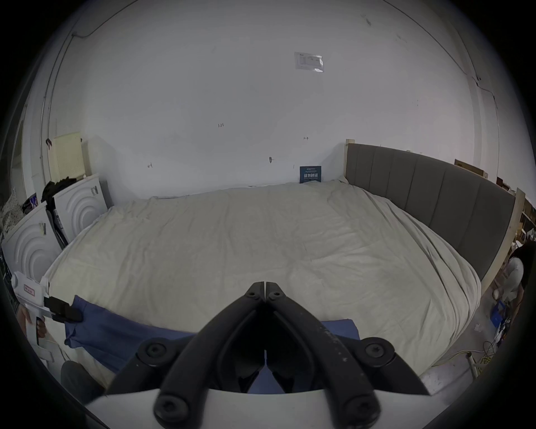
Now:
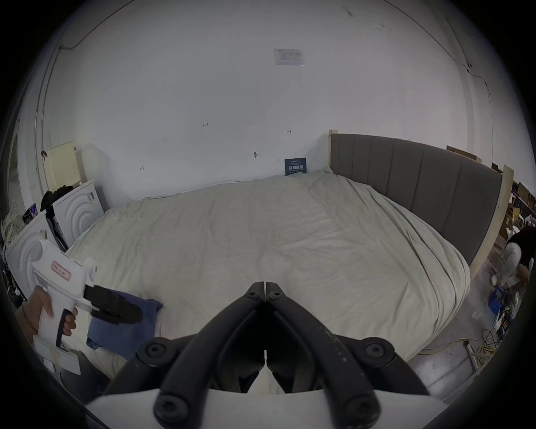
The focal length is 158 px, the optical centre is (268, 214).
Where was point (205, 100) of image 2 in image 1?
[222, 99]
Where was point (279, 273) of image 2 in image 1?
[311, 291]
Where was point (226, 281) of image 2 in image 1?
hidden
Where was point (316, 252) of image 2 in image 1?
[346, 268]
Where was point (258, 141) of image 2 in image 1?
[275, 146]
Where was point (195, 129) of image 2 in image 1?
[209, 129]
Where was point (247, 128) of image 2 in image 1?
[264, 132]
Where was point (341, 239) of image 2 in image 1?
[368, 255]
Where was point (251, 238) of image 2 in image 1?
[276, 251]
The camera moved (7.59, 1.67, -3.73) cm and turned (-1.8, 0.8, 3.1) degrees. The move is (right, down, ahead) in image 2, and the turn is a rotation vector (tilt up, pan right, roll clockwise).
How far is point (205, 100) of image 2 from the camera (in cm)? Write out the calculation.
Same point in image 1: (222, 99)
Lens distortion: too large to triangulate
Depth by eye ≈ 89.6 cm
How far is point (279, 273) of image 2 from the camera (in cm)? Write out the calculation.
Same point in image 1: (311, 291)
Lens distortion: too large to triangulate
Depth by eye ≈ 37.4 cm
